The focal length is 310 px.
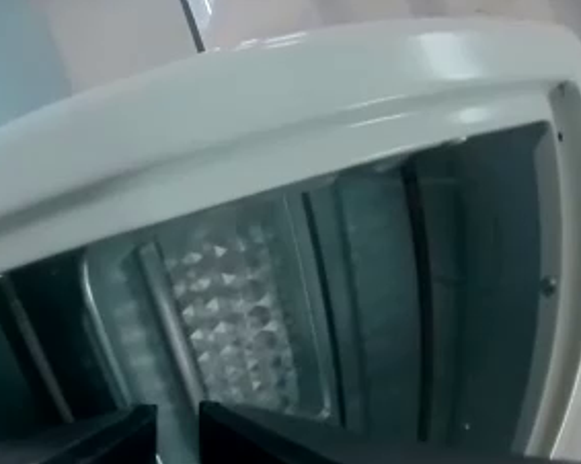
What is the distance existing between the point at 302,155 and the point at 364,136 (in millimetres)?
14

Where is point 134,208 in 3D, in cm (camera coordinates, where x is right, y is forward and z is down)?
(-2.8, 5.2, -0.5)

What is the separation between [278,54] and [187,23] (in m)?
0.547

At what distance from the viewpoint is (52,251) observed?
0.172ft

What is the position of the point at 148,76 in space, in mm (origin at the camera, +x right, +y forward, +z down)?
(-22, 46, -27)

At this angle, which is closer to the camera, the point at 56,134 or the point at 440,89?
the point at 56,134

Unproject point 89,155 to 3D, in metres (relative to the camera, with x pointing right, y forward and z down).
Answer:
(-0.033, 0.044, -0.014)

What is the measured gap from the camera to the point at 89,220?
50mm

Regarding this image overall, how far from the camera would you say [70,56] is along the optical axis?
0.392 metres

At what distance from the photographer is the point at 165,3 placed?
1.441 feet

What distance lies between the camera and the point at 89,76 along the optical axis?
410 millimetres

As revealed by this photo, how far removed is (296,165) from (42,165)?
48 mm

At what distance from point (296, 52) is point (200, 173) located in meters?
0.028

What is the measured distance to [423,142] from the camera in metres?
0.079

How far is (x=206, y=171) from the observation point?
56mm

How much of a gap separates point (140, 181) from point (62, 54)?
1.833ft

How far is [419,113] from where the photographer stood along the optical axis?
69 millimetres

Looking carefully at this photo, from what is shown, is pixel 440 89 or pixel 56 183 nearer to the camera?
pixel 56 183

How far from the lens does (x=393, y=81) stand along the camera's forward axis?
62mm
